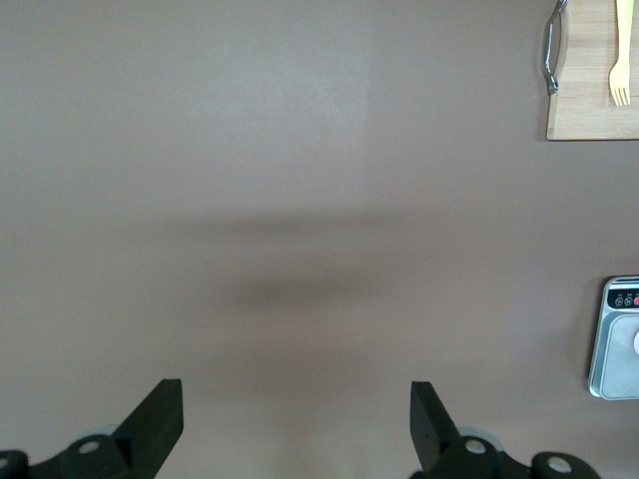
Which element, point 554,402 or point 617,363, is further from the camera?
point 554,402

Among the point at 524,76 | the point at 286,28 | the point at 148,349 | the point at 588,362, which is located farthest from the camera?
the point at 588,362

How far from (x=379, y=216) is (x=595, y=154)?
0.317 metres

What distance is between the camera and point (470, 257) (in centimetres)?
56.5

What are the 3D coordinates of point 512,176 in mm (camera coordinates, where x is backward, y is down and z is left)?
(-540, -95, -267)

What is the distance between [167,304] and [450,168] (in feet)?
1.451

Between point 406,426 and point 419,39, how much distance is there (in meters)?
0.576

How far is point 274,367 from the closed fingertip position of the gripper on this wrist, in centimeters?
44.5

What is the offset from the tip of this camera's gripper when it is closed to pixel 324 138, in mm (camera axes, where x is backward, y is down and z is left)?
(-346, -202, -13)

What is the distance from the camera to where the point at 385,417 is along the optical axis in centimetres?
62.0

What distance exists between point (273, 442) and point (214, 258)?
0.317 meters

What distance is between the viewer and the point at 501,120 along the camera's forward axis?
1.707 feet

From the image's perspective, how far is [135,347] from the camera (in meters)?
0.564

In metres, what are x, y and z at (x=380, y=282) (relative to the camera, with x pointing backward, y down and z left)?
(-0.565, 0.057, -0.085)

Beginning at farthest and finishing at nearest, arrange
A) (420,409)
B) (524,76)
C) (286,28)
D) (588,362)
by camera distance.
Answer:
(588,362) → (524,76) → (286,28) → (420,409)

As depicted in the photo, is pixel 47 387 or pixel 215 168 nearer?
pixel 215 168

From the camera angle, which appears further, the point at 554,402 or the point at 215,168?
the point at 554,402

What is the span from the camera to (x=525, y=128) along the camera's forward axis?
1.723ft

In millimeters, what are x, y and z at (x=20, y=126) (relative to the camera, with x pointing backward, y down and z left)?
(-482, -148, 380)

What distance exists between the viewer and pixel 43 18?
456 mm

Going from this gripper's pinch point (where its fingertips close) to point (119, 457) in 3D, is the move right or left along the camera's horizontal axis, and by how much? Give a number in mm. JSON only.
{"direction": "left", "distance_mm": 44}

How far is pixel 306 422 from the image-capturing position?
613mm

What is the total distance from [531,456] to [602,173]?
482 millimetres

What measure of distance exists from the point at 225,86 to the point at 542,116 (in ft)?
1.395

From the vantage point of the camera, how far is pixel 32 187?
500 mm

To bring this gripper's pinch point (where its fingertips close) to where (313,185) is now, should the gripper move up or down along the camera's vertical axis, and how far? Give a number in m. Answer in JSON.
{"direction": "up", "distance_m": 0.142}

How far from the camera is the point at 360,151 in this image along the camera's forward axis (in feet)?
1.700
